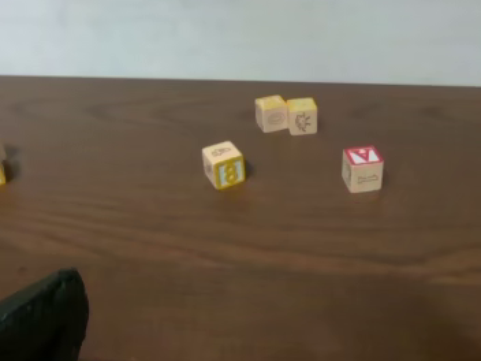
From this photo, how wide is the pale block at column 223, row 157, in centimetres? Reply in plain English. The real width of the pale block at column 223, row 157 is roughly 3.5 centimetres.
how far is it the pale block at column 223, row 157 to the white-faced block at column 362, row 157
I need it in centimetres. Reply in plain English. The distance of the pale block at column 223, row 157 from the white-faced block at column 362, row 157 is about 12.3 centimetres.
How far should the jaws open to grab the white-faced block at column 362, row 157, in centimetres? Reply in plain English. The white-faced block at column 362, row 157 measures 3.4 centimetres across.
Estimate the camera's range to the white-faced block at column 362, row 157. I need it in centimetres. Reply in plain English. The distance from the camera to the white-faced block at column 362, row 157 is 38.5 centimetres.
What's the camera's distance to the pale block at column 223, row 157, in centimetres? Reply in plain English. The estimated depth of the pale block at column 223, row 157 from the camera is 39.5 centimetres.
